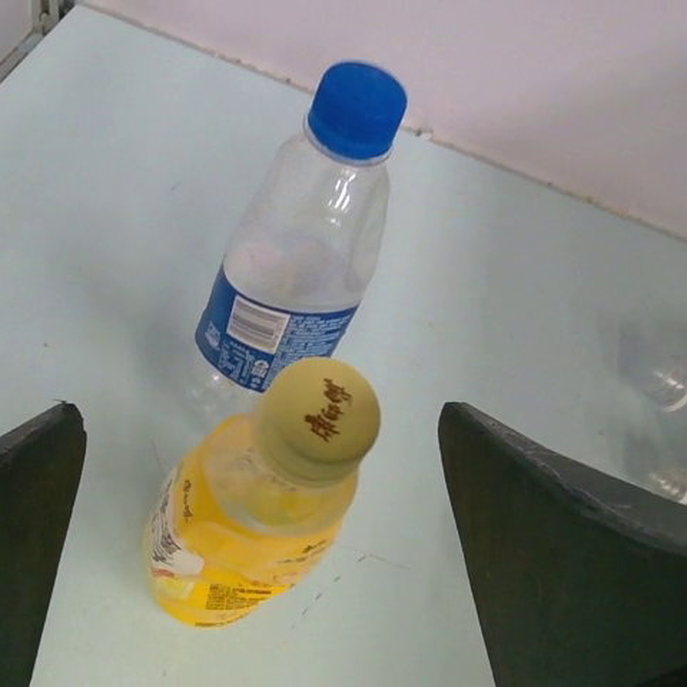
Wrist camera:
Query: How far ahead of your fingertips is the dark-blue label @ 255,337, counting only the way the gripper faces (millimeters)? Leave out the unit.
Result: 101
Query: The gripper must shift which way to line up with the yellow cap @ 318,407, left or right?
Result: right
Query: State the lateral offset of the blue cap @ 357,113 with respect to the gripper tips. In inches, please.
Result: right 1.2
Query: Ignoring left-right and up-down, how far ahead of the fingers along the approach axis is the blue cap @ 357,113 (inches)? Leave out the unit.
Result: 3.9
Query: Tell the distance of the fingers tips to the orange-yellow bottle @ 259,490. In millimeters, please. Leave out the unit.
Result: 29
